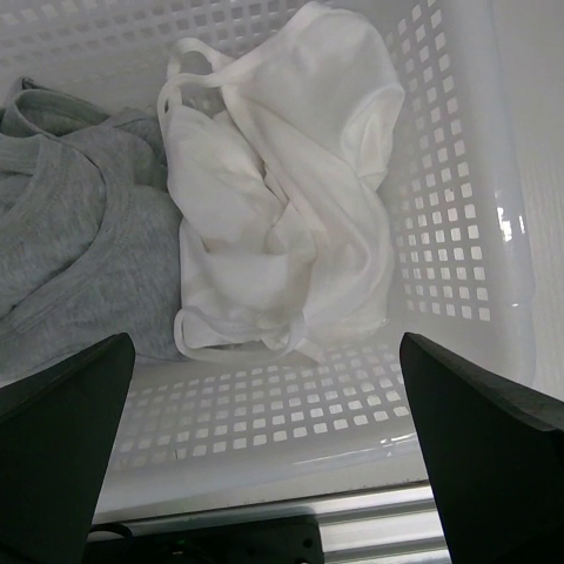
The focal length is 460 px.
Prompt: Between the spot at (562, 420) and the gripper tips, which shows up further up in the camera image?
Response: The gripper tips.

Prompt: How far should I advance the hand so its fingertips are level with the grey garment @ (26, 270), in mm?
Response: Approx. 70 millimeters.

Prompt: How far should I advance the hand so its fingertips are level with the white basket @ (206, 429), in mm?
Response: Approx. 18 millimeters.

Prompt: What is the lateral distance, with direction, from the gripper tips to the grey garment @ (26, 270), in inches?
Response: Left 4.7 inches.

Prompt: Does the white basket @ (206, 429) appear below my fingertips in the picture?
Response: Yes.

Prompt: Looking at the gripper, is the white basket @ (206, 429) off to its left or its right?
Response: Left.

